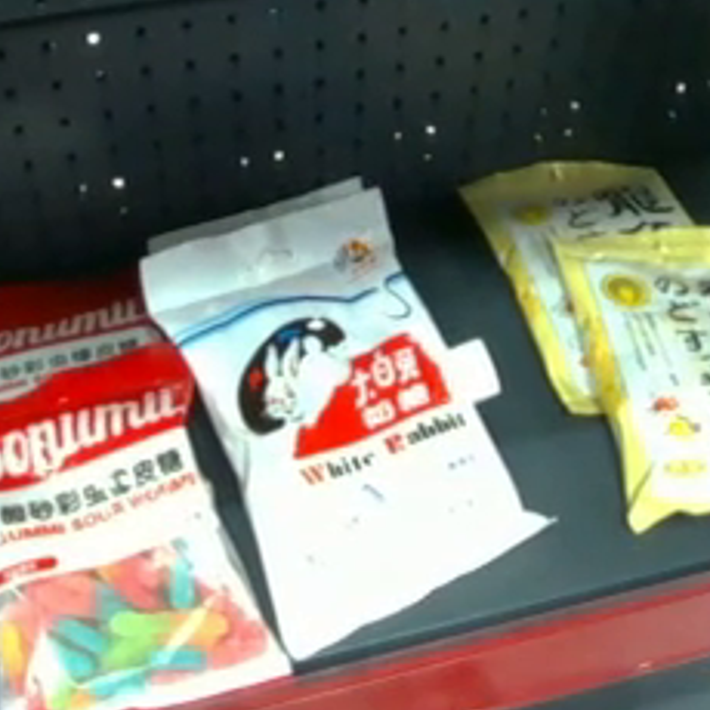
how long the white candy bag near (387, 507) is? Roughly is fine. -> 0.21 m
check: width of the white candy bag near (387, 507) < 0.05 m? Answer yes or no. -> no
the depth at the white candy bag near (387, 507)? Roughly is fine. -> 0.48 m
